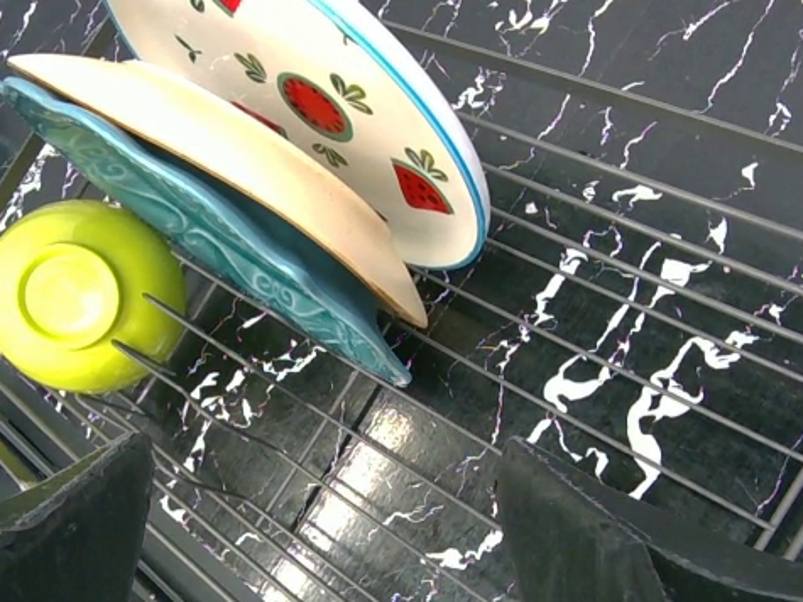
> After mirroring the image top-to-bottom, is the teal plate near (234, 235) on the left or right side?
left
> If someone looks at this photo as it is, which side, right or left, should they search for the yellow-green bowl near (71, 273)?
left
